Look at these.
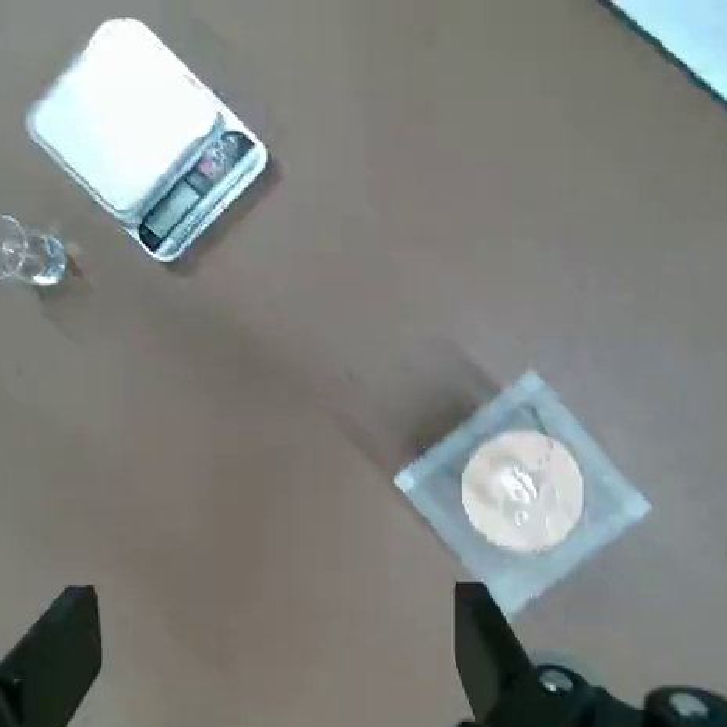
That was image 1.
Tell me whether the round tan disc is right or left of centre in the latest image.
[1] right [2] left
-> 1
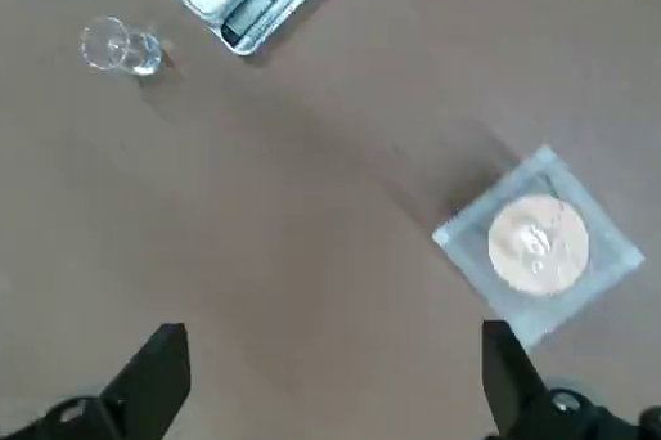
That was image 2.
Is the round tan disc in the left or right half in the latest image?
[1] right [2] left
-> 1
